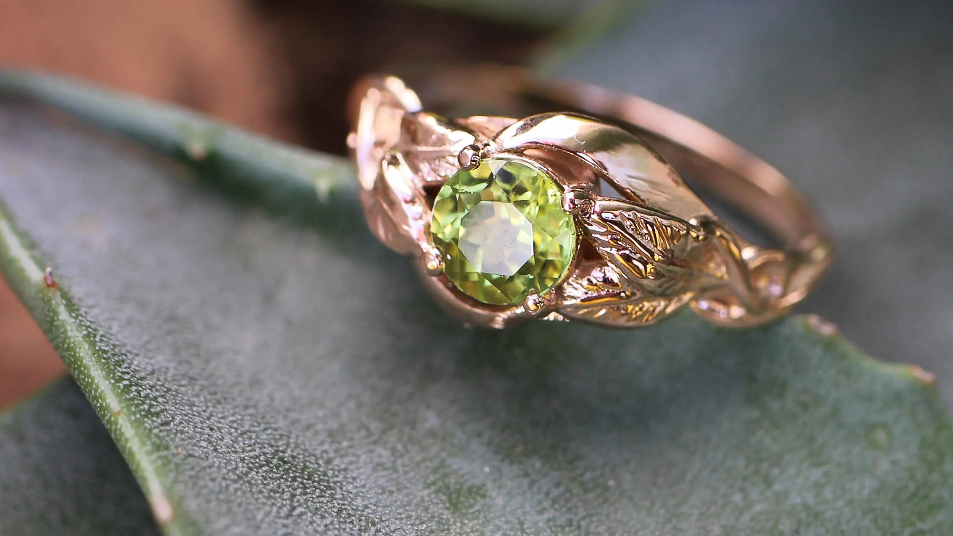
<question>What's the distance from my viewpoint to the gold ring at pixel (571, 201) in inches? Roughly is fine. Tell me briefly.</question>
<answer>Looks like 4 inches.</answer>
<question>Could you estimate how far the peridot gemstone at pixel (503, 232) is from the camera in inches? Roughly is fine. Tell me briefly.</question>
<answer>That's 4 inches.</answer>
